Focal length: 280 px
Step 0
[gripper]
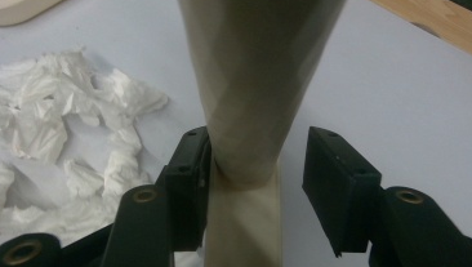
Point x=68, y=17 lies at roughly 240 millimeters from the camera.
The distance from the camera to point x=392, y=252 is 62 millimeters.
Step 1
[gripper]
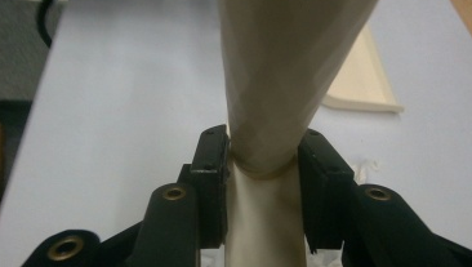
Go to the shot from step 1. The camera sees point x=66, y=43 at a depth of 257 millimeters.
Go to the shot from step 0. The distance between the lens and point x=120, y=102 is 208 millimeters.
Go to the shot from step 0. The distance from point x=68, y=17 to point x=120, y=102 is 103 millimeters.
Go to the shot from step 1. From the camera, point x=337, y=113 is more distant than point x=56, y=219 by 88 millimeters.
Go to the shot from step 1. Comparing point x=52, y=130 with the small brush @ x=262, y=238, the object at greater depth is point x=52, y=130.
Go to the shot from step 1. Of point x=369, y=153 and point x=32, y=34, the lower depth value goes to point x=369, y=153.
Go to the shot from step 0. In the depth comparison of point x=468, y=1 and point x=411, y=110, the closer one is point x=411, y=110.
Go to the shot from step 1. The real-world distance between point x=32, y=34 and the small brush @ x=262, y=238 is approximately 1162 millimeters.
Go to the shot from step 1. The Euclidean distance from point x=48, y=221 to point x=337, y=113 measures 254 millimeters.
